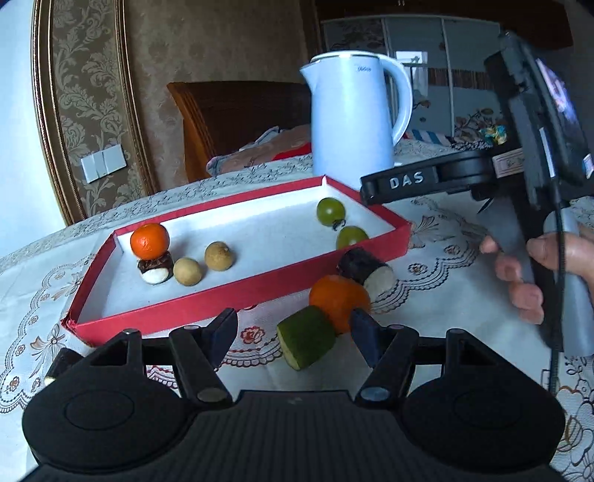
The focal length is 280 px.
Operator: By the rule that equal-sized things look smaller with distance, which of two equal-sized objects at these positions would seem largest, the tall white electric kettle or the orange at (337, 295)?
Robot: the orange
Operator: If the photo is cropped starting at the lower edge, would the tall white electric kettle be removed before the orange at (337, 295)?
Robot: no
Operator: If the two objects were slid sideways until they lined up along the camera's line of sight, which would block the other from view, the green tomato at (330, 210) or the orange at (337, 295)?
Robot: the orange
